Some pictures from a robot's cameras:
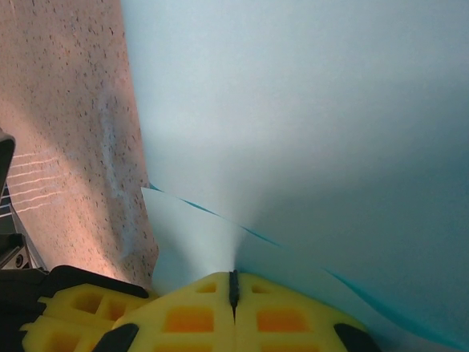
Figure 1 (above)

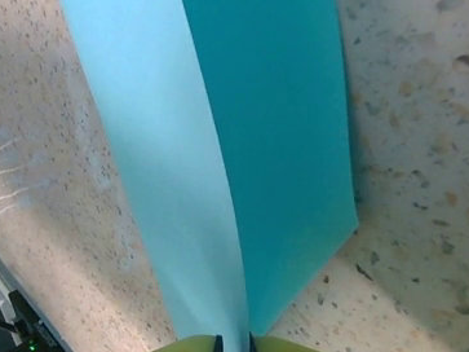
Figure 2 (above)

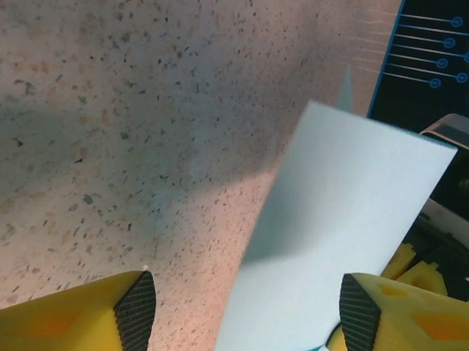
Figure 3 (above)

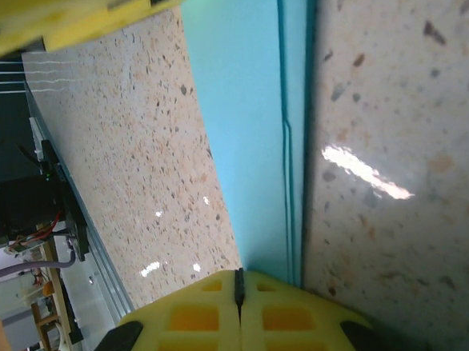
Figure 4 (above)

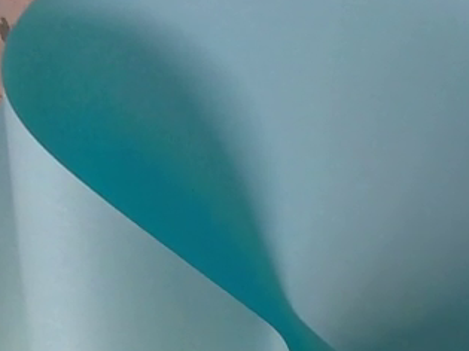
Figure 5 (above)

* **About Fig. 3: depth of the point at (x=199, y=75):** 0.156 metres.
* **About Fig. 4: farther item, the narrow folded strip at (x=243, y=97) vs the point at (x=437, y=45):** The narrow folded strip at (x=243, y=97).
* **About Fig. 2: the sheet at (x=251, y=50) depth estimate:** 0.076 metres.
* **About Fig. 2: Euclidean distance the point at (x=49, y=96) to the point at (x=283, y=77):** 0.159 metres.
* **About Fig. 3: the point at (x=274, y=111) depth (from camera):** 0.244 metres.
